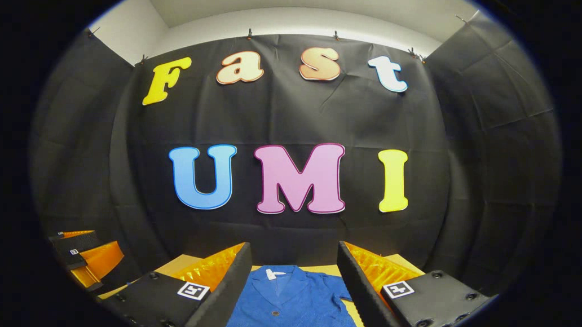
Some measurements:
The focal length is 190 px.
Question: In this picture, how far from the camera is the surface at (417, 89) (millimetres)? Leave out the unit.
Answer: 780

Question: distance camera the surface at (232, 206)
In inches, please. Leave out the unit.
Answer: 27.5

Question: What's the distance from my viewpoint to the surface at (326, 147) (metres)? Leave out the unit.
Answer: 0.712

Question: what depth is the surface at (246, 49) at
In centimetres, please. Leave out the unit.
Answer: 76.7

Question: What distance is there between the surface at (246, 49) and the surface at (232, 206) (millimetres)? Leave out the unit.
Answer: 899

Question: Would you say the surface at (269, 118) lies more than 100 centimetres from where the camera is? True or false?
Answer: False.

